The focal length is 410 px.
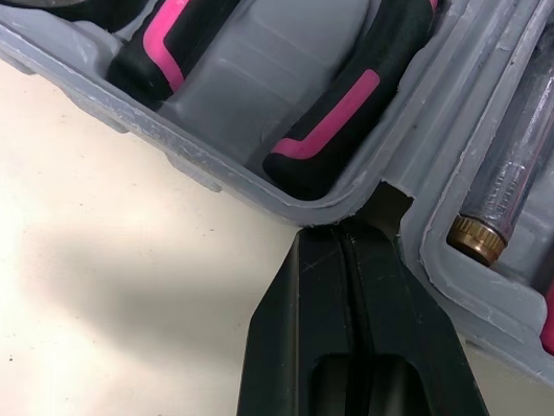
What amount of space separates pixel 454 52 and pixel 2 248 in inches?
4.55

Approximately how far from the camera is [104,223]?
10.2 cm

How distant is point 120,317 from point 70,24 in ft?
0.216

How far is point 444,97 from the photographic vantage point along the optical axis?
88 millimetres

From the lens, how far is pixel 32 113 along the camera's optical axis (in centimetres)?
10.4

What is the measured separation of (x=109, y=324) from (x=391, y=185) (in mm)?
71

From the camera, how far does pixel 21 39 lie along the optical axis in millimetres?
83

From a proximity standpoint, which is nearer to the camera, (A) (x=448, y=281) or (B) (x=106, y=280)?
(A) (x=448, y=281)

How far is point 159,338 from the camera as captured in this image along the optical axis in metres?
0.096

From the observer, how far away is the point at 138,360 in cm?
9.5

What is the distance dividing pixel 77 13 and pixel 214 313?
7.5 centimetres

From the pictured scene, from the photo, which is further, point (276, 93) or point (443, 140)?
point (276, 93)

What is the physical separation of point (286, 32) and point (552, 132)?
2.82 inches

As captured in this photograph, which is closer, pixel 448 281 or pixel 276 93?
pixel 448 281

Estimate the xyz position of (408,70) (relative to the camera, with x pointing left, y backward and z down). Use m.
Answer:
(-0.031, -0.094, -0.032)

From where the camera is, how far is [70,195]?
4.05 inches

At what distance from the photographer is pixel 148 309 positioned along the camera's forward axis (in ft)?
0.321

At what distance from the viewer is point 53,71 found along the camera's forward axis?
0.083 meters

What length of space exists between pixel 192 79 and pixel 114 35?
2.1 cm

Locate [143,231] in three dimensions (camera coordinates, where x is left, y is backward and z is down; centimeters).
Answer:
(3.2, -10.1, 0.6)

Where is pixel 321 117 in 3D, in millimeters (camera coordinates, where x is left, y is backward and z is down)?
(-10, -91, -20)
